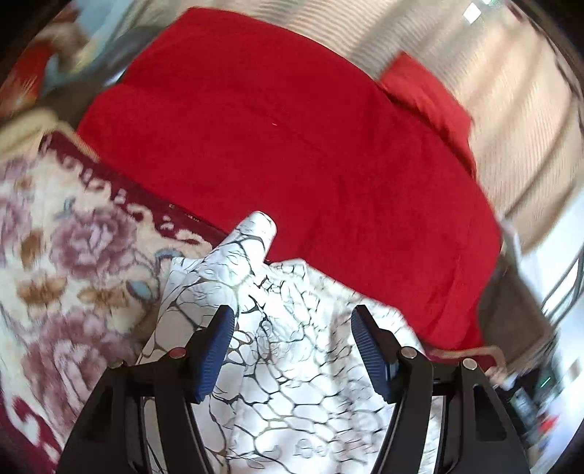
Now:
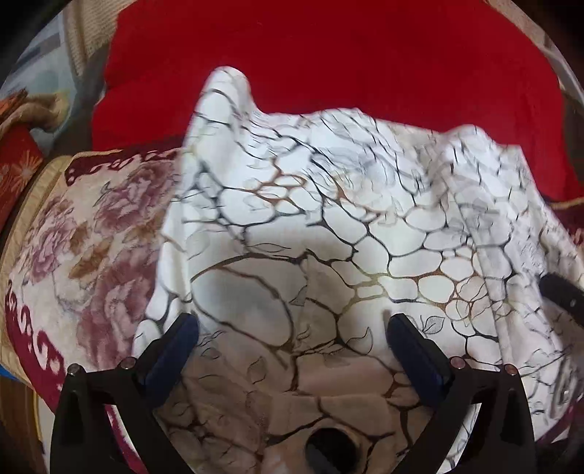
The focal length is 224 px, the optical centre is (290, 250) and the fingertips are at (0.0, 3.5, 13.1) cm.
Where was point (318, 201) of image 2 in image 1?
[255, 358]
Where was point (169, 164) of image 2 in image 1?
[133, 228]
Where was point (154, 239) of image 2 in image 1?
[110, 317]
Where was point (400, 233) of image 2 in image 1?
[304, 391]
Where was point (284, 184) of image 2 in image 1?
[238, 338]
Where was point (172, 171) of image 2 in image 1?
[135, 242]
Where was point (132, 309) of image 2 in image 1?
[87, 377]
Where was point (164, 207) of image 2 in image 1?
[122, 287]
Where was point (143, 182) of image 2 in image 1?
[106, 234]
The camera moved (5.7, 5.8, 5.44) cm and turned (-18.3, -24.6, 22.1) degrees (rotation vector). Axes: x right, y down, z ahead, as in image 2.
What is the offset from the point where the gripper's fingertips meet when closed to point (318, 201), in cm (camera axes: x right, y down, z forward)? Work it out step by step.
Match in image 1: (255, 358)
Lens distortion: too large to triangulate
Depth by eye ≈ 14.7 cm
Right of the camera = (x - centre x) × depth / focal length = (318 - 290) × 14.7 / 224 = 1.8 cm
Down from the camera = (y - centre y) × depth / focal length = (201 - 250) × 14.7 / 224 = -3.2 cm
From the fingertips = (right, down, depth) - fingertips = (1.8, -3.2, 14.7) - (0.0, 3.5, 13.1) = (1.8, -6.7, 1.6) cm
Between the fingers? no
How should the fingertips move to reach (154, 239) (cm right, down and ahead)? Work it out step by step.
Match in image 1: (110, 317)
Lens distortion: too large to triangulate
Depth by eye ≈ 17.5 cm
Right of the camera ≈ -12.3 cm
Down from the camera ≈ -1.0 cm
From the fingertips = (right, down, depth) - fingertips = (-12.3, -1.0, 17.5) - (0.0, 3.5, 13.1) = (-12.3, -4.5, 4.4) cm
Between the fingers? no
